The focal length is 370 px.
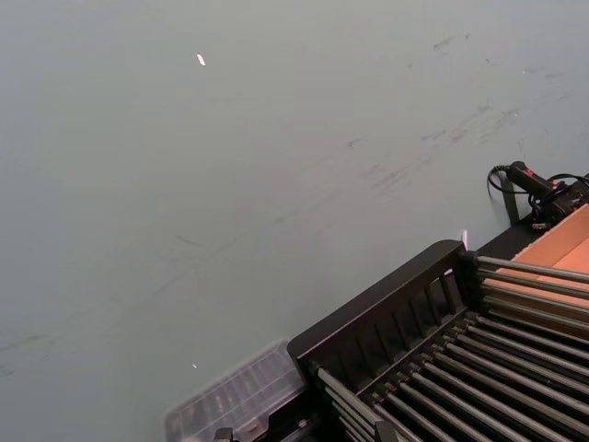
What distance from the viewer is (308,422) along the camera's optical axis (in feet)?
1.291

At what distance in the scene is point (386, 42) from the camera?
0.429 metres

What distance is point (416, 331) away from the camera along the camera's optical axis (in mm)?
407

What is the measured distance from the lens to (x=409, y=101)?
18.44 inches

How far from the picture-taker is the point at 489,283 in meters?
0.391

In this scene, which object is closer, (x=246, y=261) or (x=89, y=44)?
(x=89, y=44)

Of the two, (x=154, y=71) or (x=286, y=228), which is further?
(x=286, y=228)

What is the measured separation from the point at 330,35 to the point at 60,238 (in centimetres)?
35.4

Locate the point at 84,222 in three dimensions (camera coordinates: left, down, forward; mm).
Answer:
(217, 1, 369)

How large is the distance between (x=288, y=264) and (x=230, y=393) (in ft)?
0.553

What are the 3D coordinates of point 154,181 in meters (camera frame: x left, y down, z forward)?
(0.150, -0.041, 0.380)

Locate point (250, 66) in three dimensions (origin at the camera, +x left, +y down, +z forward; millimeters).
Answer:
(48, -159, 375)

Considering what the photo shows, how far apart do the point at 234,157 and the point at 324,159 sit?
109 mm

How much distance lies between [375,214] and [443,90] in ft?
0.612

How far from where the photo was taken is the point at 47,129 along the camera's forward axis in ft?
1.109

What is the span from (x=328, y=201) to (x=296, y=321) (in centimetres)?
16.4

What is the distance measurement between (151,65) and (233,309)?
11.09 inches

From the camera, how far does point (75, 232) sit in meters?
0.369

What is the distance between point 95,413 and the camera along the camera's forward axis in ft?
1.366

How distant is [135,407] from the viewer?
43.1 cm

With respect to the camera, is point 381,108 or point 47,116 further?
point 381,108
